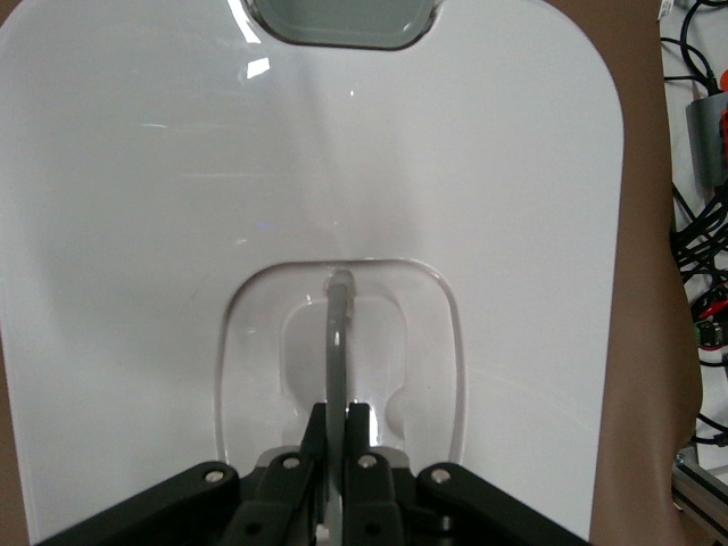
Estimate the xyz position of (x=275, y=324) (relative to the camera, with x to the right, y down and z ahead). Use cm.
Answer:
(-3.4, 1.8, 16.5)

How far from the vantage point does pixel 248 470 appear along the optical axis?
17.2cm

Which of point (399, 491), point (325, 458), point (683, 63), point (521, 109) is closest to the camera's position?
point (399, 491)

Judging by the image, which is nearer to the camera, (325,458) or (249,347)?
(325,458)

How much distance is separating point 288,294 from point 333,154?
5.4 cm

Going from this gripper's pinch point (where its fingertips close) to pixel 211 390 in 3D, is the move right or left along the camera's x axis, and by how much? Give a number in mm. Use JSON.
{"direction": "left", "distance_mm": 49}

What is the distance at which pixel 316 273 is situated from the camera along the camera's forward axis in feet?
0.539

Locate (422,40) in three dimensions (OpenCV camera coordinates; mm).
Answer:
(19, -81, 150)

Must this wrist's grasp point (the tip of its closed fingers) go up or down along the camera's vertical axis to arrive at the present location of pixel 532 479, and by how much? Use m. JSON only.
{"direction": "down", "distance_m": 0.020}

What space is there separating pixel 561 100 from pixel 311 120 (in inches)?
3.54

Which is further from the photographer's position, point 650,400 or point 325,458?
point 650,400

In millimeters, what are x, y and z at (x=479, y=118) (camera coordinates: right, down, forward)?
(40, -57, 158)

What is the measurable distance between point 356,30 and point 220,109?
0.054 metres

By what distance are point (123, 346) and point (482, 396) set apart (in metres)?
0.138

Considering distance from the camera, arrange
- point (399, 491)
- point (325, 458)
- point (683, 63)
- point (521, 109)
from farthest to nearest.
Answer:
point (683, 63) → point (521, 109) → point (325, 458) → point (399, 491)

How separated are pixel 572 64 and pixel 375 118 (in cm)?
7.2

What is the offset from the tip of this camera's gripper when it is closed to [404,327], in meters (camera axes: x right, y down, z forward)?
(0.024, -0.043, 0.005)

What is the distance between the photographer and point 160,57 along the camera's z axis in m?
0.143

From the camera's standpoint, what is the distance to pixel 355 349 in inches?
6.53

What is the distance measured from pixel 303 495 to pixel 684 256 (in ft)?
1.806

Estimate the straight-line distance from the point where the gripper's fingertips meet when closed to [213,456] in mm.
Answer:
50

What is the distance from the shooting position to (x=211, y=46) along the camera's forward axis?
143 mm

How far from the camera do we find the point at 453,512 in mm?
101

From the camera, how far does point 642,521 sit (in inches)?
20.90

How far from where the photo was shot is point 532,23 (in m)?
0.151

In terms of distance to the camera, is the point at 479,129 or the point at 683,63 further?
the point at 683,63

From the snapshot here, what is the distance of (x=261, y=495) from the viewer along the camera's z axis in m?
0.100
